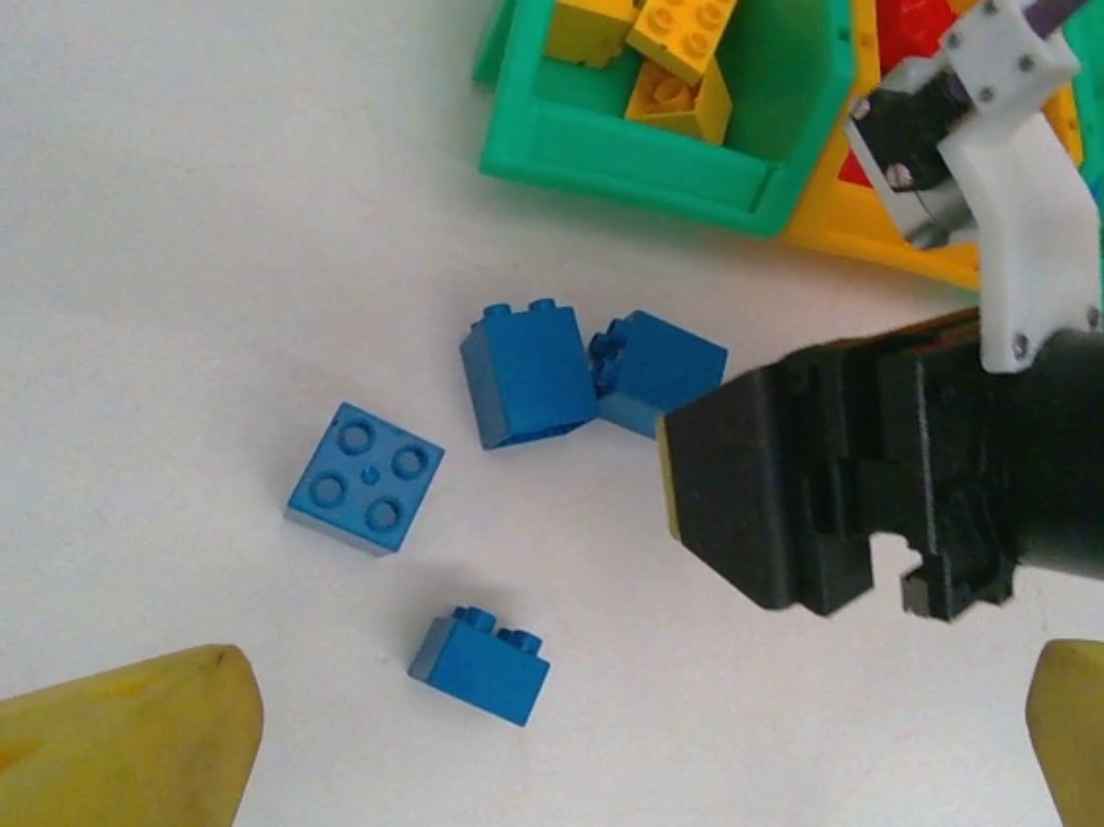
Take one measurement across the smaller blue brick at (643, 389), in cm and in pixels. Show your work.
True size ≈ 4.1 cm
Edges: (626, 428), (673, 324)
Size in pixels = sqrt((673 - 626)^2 + (428 - 324)^2) = 114 px
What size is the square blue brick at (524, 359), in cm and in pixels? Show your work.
True size ≈ 4.1 cm
Edges: (514, 312), (542, 436)
Size in pixels = sqrt((542 - 514)^2 + (436 - 312)^2) = 127 px
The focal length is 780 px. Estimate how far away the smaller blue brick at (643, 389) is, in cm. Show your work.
Depth = focal length * true size / size in pixels = 780 * 4.1 / 114 = 28.1 cm
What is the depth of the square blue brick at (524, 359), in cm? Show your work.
Depth = focal length * true size / size in pixels = 780 * 4.1 / 127 = 25.2 cm
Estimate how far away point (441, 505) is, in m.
0.254
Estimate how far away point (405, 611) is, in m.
0.242
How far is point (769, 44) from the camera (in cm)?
31.0
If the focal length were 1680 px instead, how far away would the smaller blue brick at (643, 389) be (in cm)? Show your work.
Depth = focal length * true size / size in pixels = 1680 * 4.1 / 114 = 60.4 cm
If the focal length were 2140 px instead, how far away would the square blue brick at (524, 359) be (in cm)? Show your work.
Depth = focal length * true size / size in pixels = 2140 * 4.1 / 127 = 69.1 cm
